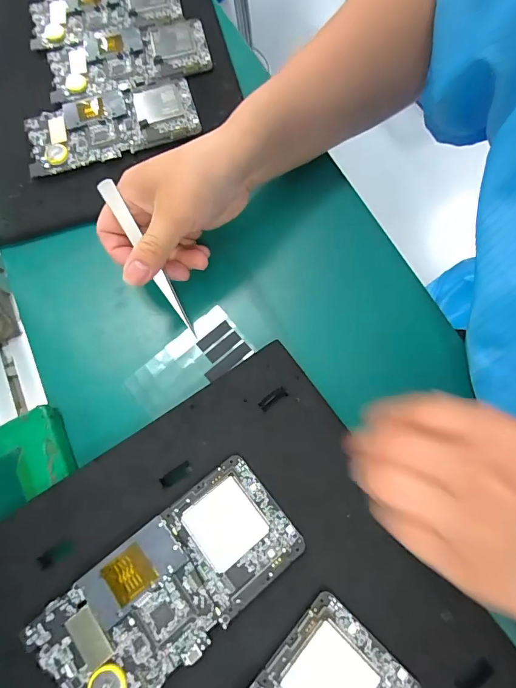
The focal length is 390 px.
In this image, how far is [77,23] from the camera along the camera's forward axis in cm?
38.7

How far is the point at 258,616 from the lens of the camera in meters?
0.227

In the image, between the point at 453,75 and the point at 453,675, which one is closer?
the point at 453,675

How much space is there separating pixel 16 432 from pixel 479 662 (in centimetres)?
32.4

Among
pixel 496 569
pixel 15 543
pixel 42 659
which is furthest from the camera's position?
pixel 15 543

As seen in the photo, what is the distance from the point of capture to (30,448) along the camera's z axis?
0.270 m

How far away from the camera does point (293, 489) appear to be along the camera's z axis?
0.253 meters

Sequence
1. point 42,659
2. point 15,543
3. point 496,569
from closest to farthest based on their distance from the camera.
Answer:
point 496,569 < point 42,659 < point 15,543

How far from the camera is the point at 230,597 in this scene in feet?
0.748

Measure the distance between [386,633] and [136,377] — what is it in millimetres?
232

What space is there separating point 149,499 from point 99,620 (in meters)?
0.067

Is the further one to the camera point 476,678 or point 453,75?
point 453,75

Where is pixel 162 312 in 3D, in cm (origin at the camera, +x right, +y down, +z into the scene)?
(-7.7, -2.5, 31.1)

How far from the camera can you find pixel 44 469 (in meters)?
0.264

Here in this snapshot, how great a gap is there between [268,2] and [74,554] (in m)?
1.745

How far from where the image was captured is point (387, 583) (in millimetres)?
234

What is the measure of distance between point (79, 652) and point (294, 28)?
1.894 metres

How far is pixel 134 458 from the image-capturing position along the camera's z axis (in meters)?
0.262

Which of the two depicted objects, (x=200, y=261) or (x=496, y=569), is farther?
(x=200, y=261)

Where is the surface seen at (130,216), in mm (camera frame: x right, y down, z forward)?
(-89, -89, 268)

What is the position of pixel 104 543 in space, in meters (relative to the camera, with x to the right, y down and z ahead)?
(-0.095, 0.123, 0.238)

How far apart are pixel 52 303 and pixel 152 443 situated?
0.516 ft

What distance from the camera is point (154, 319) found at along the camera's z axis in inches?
12.21
